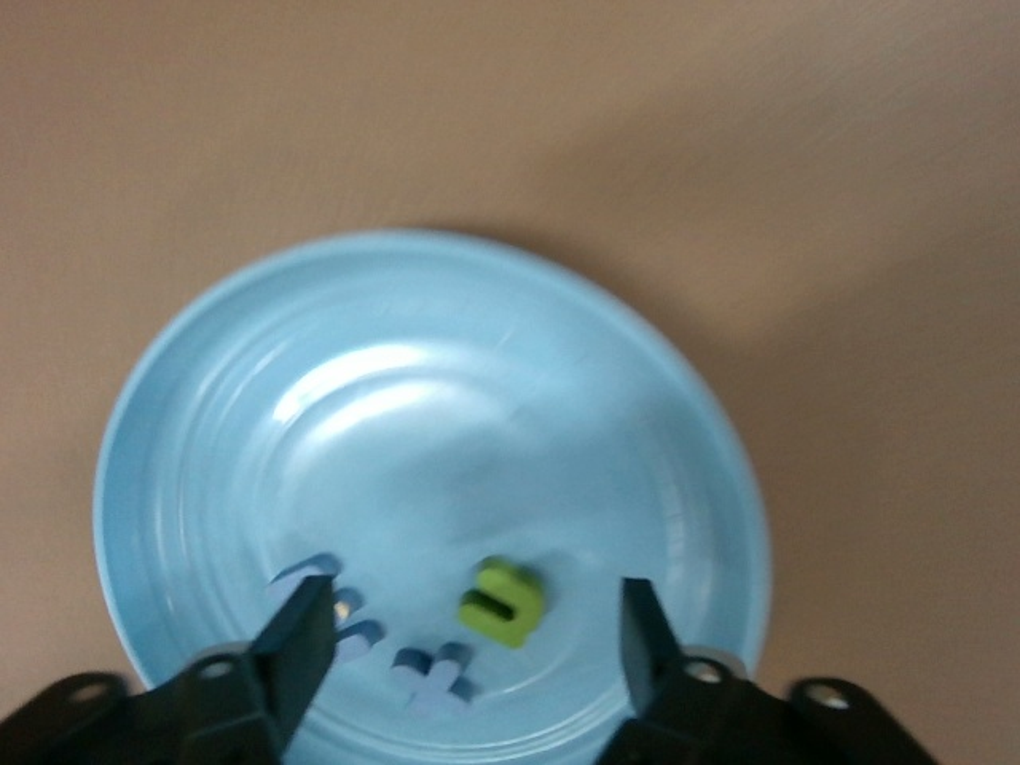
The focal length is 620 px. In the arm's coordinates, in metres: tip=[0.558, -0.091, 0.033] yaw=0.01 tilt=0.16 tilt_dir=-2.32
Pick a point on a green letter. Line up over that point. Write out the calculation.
Green letter: pixel (504, 601)
Going straight down, the gripper lands at: (491, 571)
Gap right in the picture ~ 0.004 m
Gap up in the picture ~ -0.012 m
Picture right, in the arm's axes = (cos(yaw), sin(yaw)) = (cos(0.01), sin(0.01)) = (1.000, 0.010)
Picture up, in the arm's axes = (-sin(yaw), cos(yaw)) = (-0.010, 1.000)
Move = gap right * picture right + gap up * picture up = 0.004 * (1.000, 0.010) + (-0.012) * (-0.010, 1.000) = (0.004, -0.012) m
Goal = tip + move = (0.558, -0.091) + (0.004, -0.012) = (0.562, -0.103) m
Length of the move = sqrt(0.004**2 + (-0.012)**2) = 0.013 m
Already lined up (within 0.02 m)? 0.013 < 0.02, so yes
